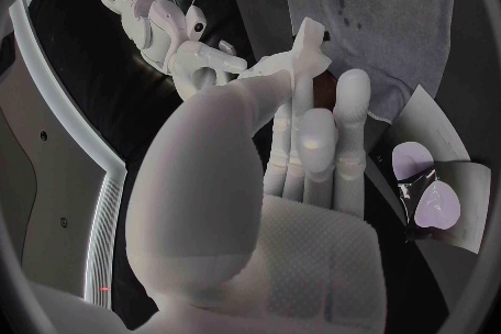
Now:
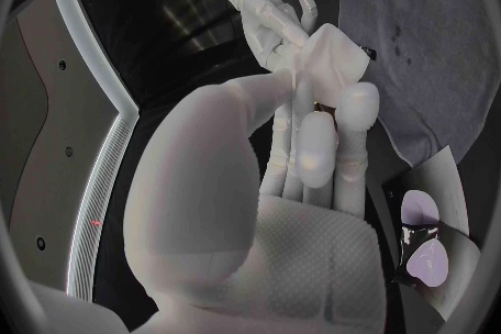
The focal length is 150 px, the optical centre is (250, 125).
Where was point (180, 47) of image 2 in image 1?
[156, 91]
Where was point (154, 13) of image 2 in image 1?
[124, 65]
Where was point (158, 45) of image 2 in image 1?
[133, 95]
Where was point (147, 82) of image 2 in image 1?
[129, 135]
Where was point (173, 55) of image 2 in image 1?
[149, 101]
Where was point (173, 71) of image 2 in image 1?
[151, 117]
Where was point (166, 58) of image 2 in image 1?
[143, 106]
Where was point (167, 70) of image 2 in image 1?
[146, 118]
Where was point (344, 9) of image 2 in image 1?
[292, 5]
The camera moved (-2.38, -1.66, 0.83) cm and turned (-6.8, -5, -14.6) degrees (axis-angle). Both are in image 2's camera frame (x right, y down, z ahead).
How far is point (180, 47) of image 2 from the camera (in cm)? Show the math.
In image 1: (156, 91)
Lens distortion: too large to triangulate
Estimated depth ≈ 94.2 cm
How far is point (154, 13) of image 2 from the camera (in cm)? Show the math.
In image 1: (124, 65)
Lens distortion: too large to triangulate
Estimated depth ≈ 78.2 cm
